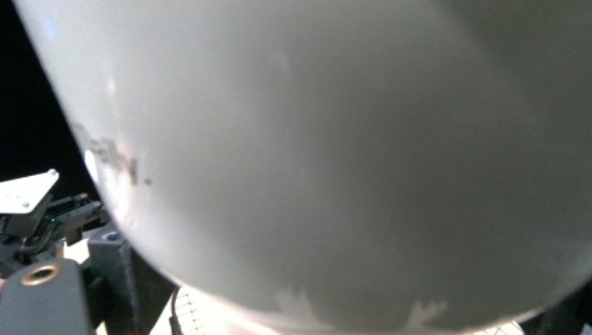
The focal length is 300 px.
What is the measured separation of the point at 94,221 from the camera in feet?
1.21
